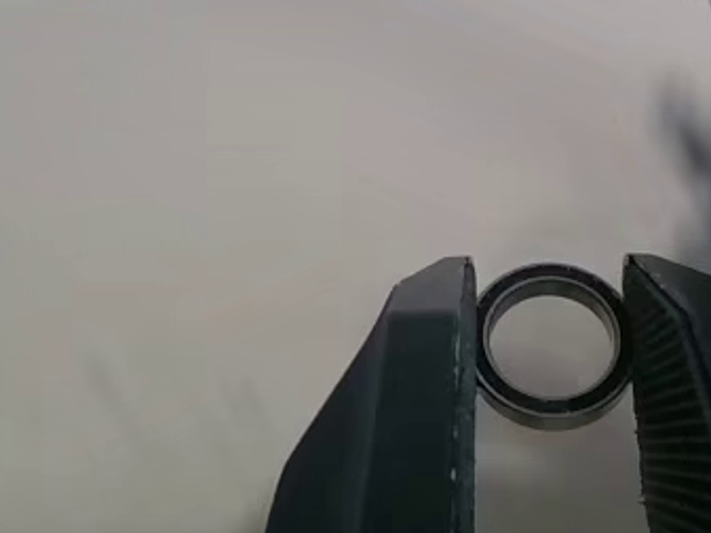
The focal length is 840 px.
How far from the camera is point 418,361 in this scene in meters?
0.074

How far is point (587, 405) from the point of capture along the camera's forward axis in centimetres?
9.7

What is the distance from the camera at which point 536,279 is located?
0.104m

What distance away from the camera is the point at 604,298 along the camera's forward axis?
10.2cm

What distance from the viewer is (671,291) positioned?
0.266 ft

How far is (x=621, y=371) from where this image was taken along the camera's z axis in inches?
3.77

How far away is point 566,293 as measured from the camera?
0.348ft

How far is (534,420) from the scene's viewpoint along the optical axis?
3.95 inches
